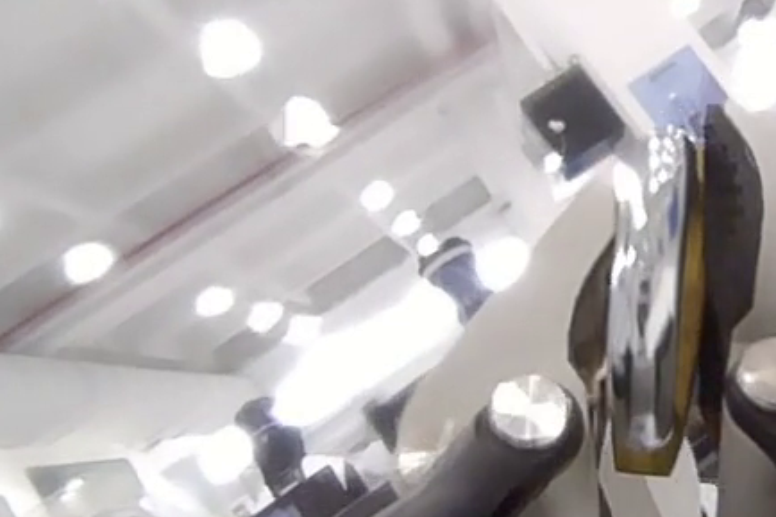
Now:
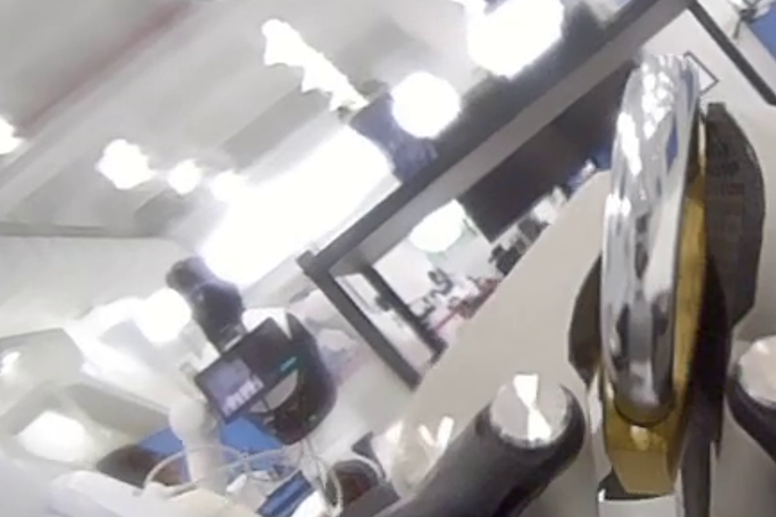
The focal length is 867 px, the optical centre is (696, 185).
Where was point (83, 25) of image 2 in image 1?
[195, 168]
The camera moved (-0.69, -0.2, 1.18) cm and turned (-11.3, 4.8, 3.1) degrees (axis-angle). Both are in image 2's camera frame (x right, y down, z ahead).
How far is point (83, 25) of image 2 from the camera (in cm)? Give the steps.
Same point in image 1: (195, 168)
Lens distortion: too large to triangulate
Depth by eye: about 502.9 cm
